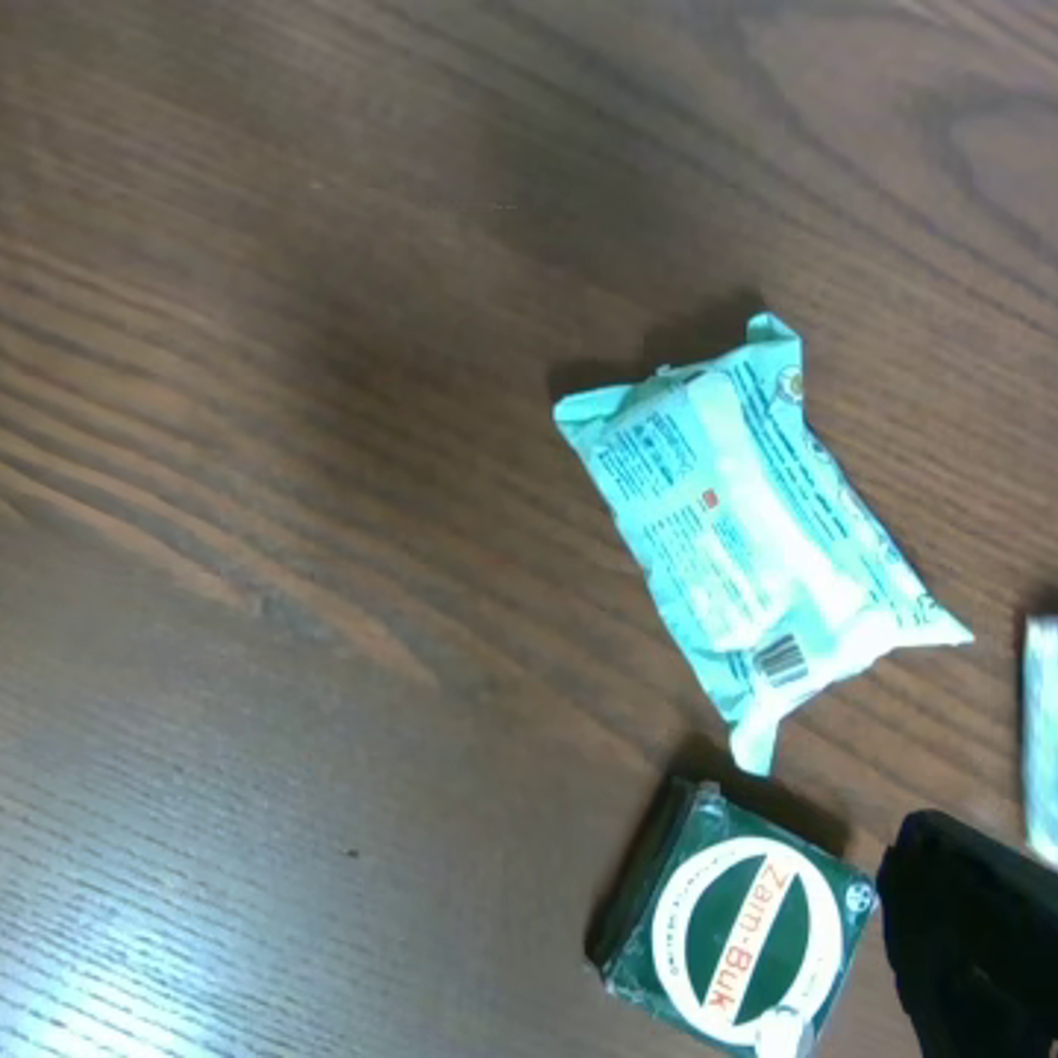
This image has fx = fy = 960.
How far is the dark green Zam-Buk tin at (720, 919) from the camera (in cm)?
26.0
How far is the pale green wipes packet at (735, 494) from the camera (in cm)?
27.5
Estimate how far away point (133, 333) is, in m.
0.30
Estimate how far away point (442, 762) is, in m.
0.29
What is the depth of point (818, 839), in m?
0.30
